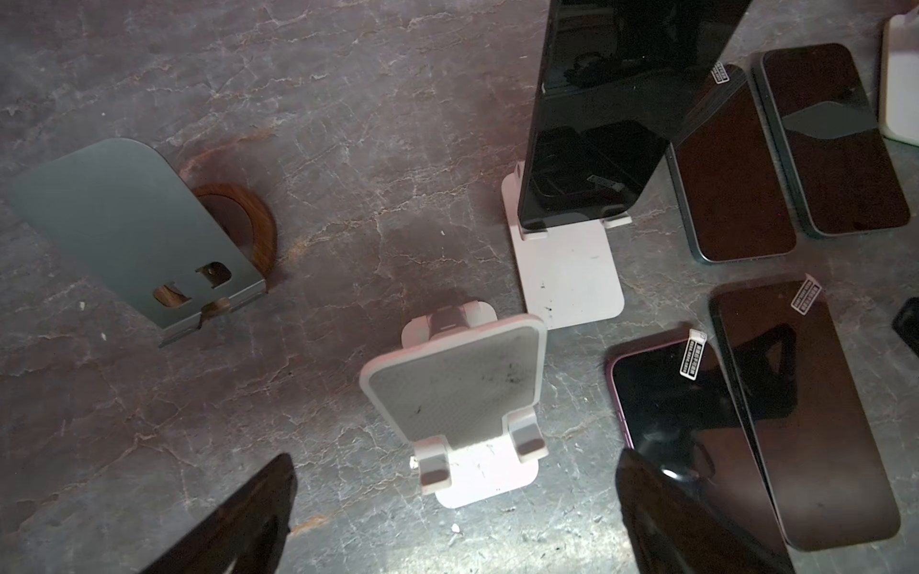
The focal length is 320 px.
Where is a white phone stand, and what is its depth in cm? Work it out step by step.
Pixel: (454, 389)
Edge pixels: (392, 426), (541, 378)
Span in pixels = √((541 - 392)² + (426 - 378)²) = 157 px
True span ≈ 6.4 cm
Depth = focal length · true span / span in pixels = 320 · 6.4 / 157 = 13.0 cm
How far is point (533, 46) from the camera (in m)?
0.274
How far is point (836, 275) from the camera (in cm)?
23.1
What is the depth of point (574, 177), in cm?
16.8
